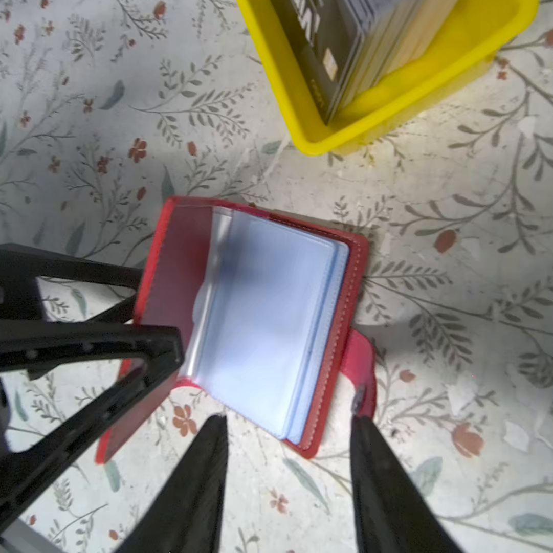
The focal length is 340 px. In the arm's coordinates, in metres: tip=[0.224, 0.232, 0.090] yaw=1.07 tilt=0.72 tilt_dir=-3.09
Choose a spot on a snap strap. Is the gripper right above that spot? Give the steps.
Snap strap: pixel (363, 375)
Spot straight below the gripper: (359, 378)
Gap right in the picture ~ 0.002 m
Gap up in the picture ~ 0.001 m
Picture right, in the arm's axes = (cos(yaw), sin(yaw)) = (cos(1.07), sin(1.07)) = (0.480, 0.877)
Picture up, in the arm's axes = (-sin(yaw), cos(yaw)) = (-0.877, 0.480)
Move = gap right * picture right + gap up * picture up = 0.002 * (0.480, 0.877) + 0.001 * (-0.877, 0.480) = (0.000, 0.002) m
New position = tip + move = (0.224, 0.232) + (0.000, 0.002) = (0.224, 0.234) m
Length of the move = sqrt(0.000**2 + 0.002**2) = 0.002 m
Lined up (within 0.02 m)? 0.002 < 0.02, so yes
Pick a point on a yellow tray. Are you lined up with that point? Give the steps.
Yellow tray: pixel (426, 94)
Spot straight below the gripper: (359, 378)
Gap right in the picture ~ 0.036 m
Gap up in the picture ~ 0.104 m
Picture right, in the arm's axes = (cos(yaw), sin(yaw)) = (cos(1.07), sin(1.07)) = (0.480, 0.877)
Picture up, in the arm's axes = (-sin(yaw), cos(yaw)) = (-0.877, 0.480)
Move = gap right * picture right + gap up * picture up = 0.036 * (0.480, 0.877) + 0.104 * (-0.877, 0.480) = (-0.074, 0.081) m
New position = tip + move = (0.224, 0.232) + (-0.074, 0.081) = (0.150, 0.313) m
Length of the move = sqrt((-0.074)**2 + 0.081**2) = 0.110 m
Lined up (within 0.02 m)? 0.110 >= 0.02, so no
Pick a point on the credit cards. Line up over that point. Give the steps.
Credit cards: pixel (348, 9)
Spot straight below the gripper: (359, 378)
Gap right in the picture ~ 0.011 m (as if seen from straight overhead; perspective puts the point's pixel left of the landing spot)
Gap up in the picture ~ 0.137 m
Picture right, in the arm's axes = (cos(yaw), sin(yaw)) = (cos(1.07), sin(1.07)) = (0.480, 0.877)
Picture up, in the arm's axes = (-sin(yaw), cos(yaw)) = (-0.877, 0.480)
Move = gap right * picture right + gap up * picture up = 0.011 * (0.480, 0.877) + 0.137 * (-0.877, 0.480) = (-0.115, 0.075) m
New position = tip + move = (0.224, 0.232) + (-0.115, 0.075) = (0.109, 0.307) m
Length of the move = sqrt((-0.115)**2 + 0.075**2) = 0.137 m
Already lined up (within 0.02 m)? 0.137 >= 0.02, so no
